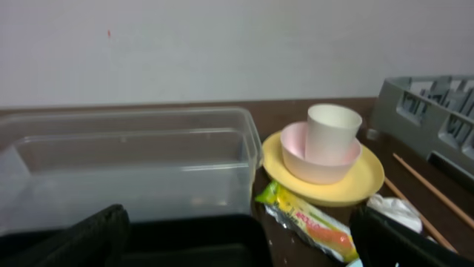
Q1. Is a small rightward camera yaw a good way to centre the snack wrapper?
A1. yes

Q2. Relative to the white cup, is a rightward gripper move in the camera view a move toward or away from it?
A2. toward

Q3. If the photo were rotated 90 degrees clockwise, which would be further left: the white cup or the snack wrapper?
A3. the snack wrapper

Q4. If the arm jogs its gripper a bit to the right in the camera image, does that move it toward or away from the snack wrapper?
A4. toward

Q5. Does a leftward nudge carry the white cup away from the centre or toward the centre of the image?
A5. toward the centre

